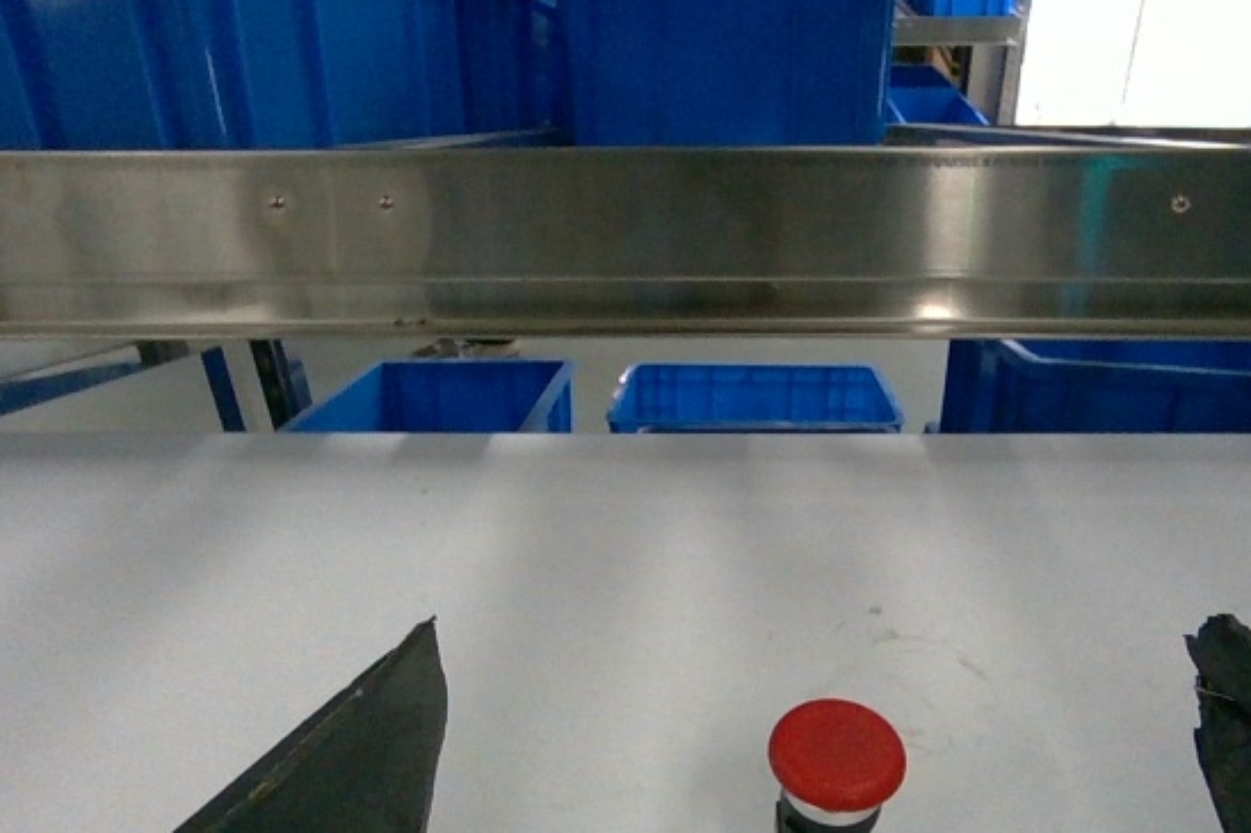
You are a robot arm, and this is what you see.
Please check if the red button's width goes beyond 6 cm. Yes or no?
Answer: No.
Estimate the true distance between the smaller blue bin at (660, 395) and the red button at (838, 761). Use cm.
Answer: Straight line: 134.1 cm.
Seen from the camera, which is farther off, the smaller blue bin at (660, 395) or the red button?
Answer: The smaller blue bin is the more distant one.
